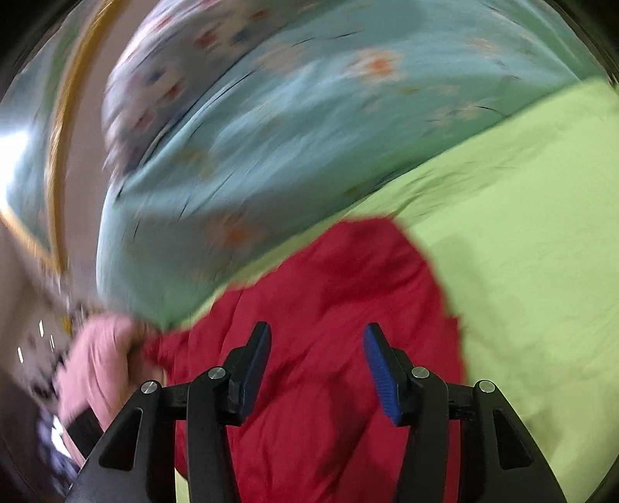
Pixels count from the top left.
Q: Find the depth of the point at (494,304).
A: Approximately 16.4 centimetres.
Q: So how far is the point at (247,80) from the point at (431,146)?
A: Approximately 24.8 centimetres.
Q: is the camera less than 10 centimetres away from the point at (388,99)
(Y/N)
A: N.
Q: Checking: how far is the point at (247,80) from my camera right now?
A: Approximately 22.5 centimetres.
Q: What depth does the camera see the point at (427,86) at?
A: Approximately 19.9 centimetres.
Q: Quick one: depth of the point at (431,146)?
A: Approximately 24.8 centimetres.
